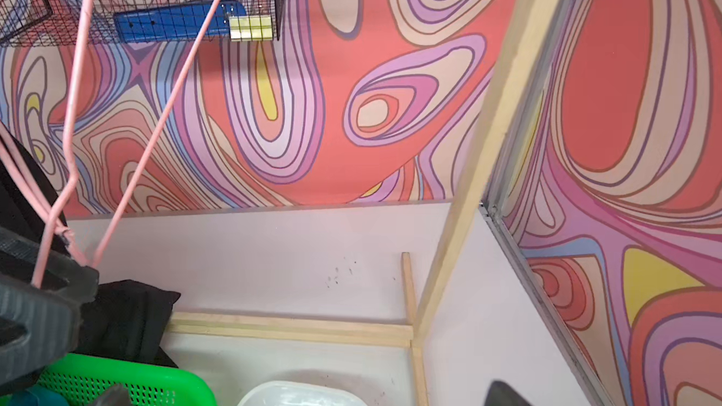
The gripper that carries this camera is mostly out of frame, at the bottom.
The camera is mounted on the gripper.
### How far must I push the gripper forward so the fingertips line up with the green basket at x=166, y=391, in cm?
21.2 centimeters

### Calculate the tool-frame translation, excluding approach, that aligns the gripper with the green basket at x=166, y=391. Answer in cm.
left by 16.4 centimeters / down by 28.1 centimeters

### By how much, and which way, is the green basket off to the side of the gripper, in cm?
left by 16.4 centimeters

